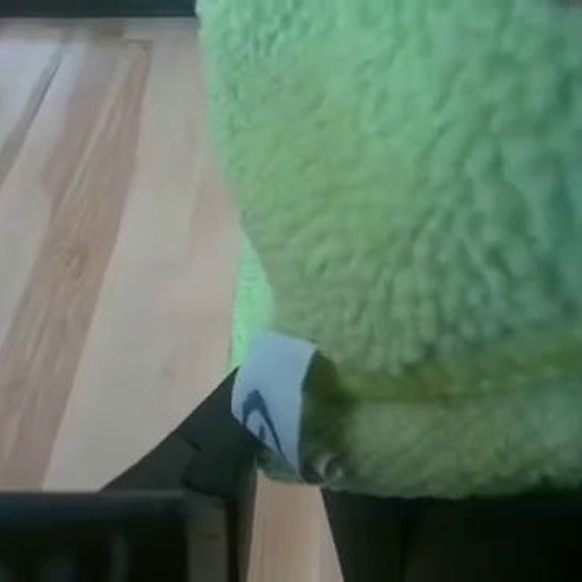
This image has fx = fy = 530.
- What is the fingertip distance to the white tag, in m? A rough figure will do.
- 0.04 m
